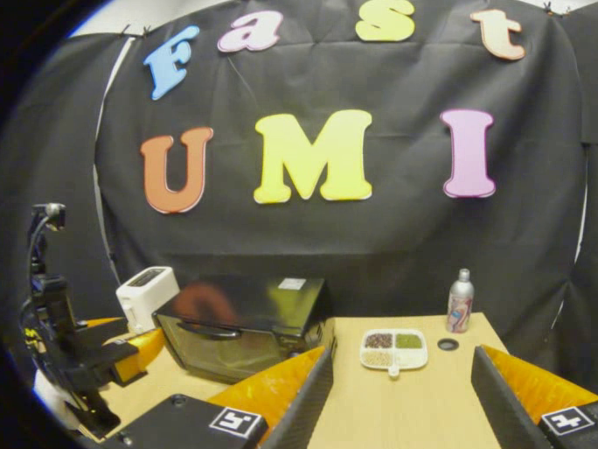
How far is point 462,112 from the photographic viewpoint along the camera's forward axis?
0.634 m

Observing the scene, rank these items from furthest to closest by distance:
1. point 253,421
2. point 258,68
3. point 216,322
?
1. point 258,68
2. point 216,322
3. point 253,421

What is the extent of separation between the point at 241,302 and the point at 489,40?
111.2cm

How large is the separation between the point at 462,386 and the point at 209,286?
2.053 ft

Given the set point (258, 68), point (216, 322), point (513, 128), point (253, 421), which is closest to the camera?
point (253, 421)

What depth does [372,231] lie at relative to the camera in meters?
0.756

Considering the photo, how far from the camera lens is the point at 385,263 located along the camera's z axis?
29.90 inches

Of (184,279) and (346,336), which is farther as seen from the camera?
(184,279)

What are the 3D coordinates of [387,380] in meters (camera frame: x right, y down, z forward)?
(0.161, 0.373, 0.487)

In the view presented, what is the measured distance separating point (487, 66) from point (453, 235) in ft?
2.086

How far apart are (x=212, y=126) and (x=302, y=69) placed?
1.100 feet

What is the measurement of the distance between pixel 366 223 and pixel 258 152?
0.399m

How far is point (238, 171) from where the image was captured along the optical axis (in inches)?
32.68

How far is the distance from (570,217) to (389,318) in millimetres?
698

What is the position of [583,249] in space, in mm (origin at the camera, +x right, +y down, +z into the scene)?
(865, 72, 533)

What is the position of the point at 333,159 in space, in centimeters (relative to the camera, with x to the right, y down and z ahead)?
(8.8, -20.3, 76.2)

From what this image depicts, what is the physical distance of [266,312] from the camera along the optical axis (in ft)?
1.662

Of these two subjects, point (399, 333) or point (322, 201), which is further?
point (322, 201)

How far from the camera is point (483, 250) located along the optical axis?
677mm

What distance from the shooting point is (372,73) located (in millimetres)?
709

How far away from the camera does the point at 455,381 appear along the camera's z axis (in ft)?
1.401

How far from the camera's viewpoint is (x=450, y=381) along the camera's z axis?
0.433 meters

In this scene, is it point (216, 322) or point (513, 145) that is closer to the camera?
point (216, 322)
